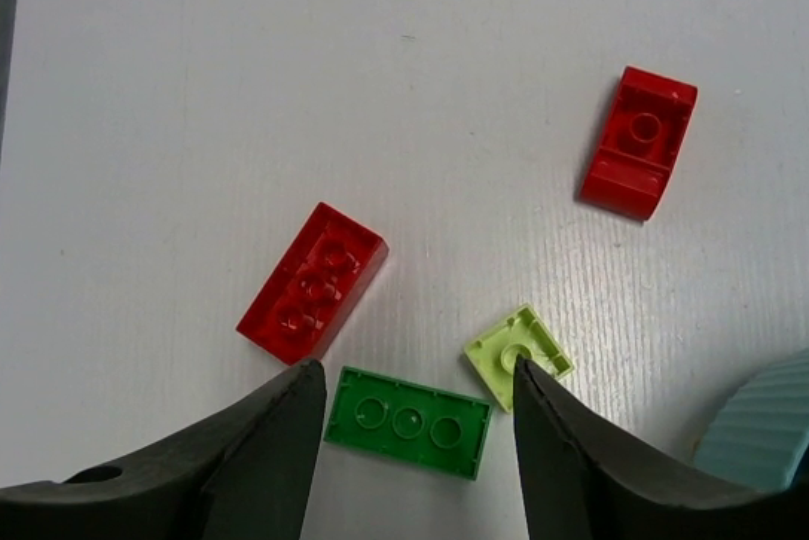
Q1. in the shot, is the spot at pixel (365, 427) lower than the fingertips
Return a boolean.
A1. true

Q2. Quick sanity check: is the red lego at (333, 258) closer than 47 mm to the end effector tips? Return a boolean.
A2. false

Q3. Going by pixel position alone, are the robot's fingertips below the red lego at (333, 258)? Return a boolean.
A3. true

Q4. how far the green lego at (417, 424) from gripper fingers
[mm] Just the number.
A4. 95

